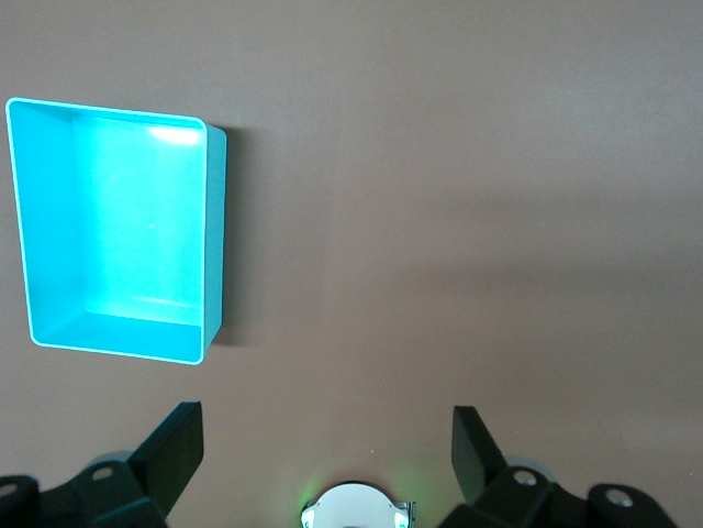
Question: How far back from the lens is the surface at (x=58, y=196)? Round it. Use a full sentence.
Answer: Relative to the camera, the surface at (x=58, y=196) sits at a depth of 23 in.

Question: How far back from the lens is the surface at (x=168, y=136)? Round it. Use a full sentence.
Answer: Relative to the camera, the surface at (x=168, y=136) sits at a depth of 24 in.

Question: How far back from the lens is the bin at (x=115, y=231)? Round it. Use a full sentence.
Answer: Relative to the camera, the bin at (x=115, y=231) sits at a depth of 25 in.

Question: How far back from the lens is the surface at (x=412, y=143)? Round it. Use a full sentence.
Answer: Relative to the camera, the surface at (x=412, y=143) sits at a depth of 23 in.

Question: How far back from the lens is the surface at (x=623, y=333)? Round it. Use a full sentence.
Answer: Relative to the camera, the surface at (x=623, y=333) sits at a depth of 26 in.

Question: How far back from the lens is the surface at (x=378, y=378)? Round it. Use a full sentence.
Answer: Relative to the camera, the surface at (x=378, y=378) sits at a depth of 27 in.

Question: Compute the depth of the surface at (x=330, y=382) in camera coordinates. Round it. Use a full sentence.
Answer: The camera sees the surface at (x=330, y=382) at a depth of 27 in.

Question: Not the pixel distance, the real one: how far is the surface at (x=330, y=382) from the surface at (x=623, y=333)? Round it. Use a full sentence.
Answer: The surface at (x=330, y=382) and the surface at (x=623, y=333) are 18 in apart.

